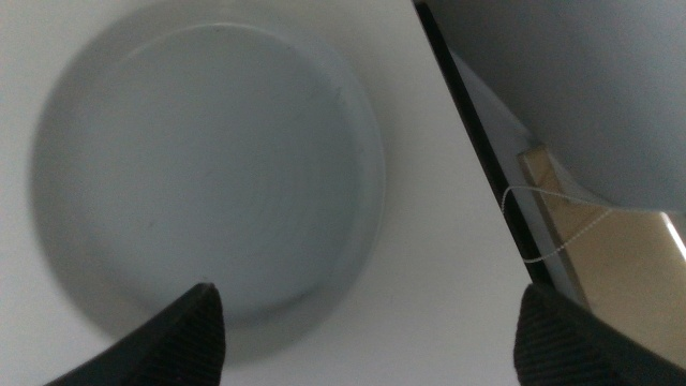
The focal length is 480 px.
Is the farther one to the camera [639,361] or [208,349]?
[208,349]

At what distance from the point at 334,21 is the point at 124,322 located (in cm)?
20.2

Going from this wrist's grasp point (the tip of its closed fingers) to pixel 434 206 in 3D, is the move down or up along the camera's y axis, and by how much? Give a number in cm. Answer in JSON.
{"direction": "up", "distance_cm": 2.4}

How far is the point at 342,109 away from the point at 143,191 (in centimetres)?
11.9

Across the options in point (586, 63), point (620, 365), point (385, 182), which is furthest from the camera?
point (586, 63)

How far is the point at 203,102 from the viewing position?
0.27 metres

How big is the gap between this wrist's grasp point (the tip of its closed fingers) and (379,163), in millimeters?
148

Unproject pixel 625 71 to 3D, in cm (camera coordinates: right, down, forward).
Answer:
(20.7, -8.8, 35.8)

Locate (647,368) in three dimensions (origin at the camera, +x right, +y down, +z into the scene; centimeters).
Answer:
(4.9, 2.8, 7.8)

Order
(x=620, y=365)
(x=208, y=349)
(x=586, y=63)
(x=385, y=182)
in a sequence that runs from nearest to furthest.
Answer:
(x=620, y=365) < (x=208, y=349) < (x=385, y=182) < (x=586, y=63)

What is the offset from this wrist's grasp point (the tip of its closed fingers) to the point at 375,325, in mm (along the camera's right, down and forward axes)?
(11, 40, 143)

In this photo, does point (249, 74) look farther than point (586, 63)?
No

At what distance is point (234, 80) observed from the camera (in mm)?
266

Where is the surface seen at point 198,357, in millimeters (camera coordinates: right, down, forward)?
(-30, 35, 102)

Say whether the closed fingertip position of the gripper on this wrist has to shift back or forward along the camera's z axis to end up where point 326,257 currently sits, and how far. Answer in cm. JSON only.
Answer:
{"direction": "forward", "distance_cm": 14.4}

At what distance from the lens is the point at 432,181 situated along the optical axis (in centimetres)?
25.8

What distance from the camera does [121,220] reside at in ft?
0.89

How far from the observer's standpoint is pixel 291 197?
0.863 ft

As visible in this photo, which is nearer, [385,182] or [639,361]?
[639,361]

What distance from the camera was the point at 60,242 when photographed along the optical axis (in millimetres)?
275

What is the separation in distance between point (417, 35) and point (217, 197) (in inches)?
5.46

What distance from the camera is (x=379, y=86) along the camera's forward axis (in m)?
0.26

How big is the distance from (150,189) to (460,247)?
0.564ft

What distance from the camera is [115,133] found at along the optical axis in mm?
271

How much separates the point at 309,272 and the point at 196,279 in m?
0.06

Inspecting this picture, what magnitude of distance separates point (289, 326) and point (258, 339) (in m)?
0.02

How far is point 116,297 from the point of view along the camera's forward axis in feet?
0.89
